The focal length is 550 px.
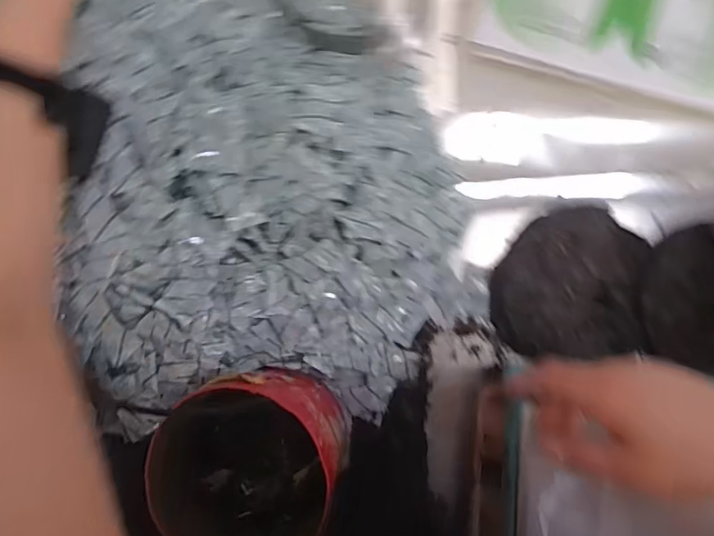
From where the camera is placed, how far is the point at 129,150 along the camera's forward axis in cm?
53.9

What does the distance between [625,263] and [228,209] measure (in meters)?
0.447

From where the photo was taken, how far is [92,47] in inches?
22.12

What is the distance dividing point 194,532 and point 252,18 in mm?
572

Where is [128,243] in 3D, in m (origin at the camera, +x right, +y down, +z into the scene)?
(-0.227, -0.024, 0.549)

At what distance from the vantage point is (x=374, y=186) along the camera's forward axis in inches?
24.03

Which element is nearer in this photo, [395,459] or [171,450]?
[171,450]

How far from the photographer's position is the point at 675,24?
592 millimetres

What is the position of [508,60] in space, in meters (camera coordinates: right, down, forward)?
(0.178, -0.243, 0.639)

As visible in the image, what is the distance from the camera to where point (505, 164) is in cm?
62.0

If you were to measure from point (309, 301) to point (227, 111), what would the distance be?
0.216 m

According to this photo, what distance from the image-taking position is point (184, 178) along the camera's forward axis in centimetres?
54.9

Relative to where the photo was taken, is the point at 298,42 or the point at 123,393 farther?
the point at 298,42

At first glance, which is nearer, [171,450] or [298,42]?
[171,450]

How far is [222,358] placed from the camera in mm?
594

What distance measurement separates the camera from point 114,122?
0.532 m

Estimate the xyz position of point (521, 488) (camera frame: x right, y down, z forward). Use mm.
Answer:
(144, 192, 474)

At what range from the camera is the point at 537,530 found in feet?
1.534

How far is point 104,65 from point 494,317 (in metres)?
0.496

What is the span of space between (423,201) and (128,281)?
33.5cm

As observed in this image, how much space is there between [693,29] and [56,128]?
62.5 cm

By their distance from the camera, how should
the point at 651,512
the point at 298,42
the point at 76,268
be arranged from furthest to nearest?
1. the point at 298,42
2. the point at 76,268
3. the point at 651,512

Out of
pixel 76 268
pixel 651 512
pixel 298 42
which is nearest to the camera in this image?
pixel 651 512
